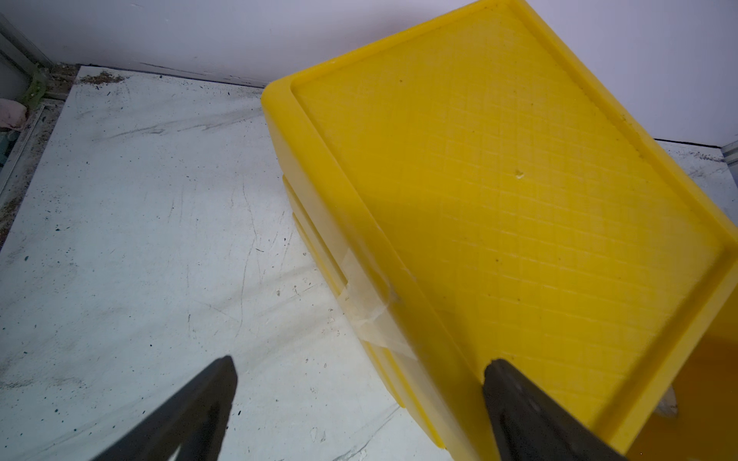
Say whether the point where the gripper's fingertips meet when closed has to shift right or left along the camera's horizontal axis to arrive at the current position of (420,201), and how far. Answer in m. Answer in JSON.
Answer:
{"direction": "right", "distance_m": 0.026}

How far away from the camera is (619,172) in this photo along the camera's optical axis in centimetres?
14.3

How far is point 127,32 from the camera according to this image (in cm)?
33.1

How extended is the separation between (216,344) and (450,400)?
27.6cm

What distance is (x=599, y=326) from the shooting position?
11.5 centimetres

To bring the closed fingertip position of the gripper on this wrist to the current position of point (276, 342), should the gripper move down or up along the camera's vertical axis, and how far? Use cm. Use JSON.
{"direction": "down", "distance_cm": 7.2}

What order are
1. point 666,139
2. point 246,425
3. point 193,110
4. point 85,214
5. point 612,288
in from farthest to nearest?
point 666,139 > point 193,110 > point 85,214 > point 246,425 > point 612,288

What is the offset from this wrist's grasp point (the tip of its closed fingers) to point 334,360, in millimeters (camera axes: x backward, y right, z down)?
(-200, -33, 92)

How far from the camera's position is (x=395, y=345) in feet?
0.401

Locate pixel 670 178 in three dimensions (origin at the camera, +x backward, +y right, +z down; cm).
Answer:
(-14.4, 17.2, -2.5)

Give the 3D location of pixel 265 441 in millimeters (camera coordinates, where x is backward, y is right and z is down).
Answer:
(-264, -99, 205)

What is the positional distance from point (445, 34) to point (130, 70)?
44.7 cm

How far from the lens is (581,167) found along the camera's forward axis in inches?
5.54

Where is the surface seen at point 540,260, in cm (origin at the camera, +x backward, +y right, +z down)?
(-12.1, 8.3, 1.5)

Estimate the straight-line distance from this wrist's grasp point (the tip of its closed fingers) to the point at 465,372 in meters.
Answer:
0.039

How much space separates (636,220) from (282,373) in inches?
12.40

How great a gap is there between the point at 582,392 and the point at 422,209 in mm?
95

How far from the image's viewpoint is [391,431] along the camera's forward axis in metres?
0.283

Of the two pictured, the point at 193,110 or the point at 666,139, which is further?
the point at 666,139

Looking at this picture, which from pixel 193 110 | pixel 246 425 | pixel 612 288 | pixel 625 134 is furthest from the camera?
pixel 193 110

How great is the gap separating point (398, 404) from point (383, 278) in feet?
0.824

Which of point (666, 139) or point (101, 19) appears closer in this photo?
point (101, 19)

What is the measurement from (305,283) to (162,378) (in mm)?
167

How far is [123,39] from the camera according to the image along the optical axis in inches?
13.38

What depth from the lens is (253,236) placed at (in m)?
0.324

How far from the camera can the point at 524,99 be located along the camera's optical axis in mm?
149

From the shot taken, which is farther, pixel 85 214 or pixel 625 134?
pixel 85 214
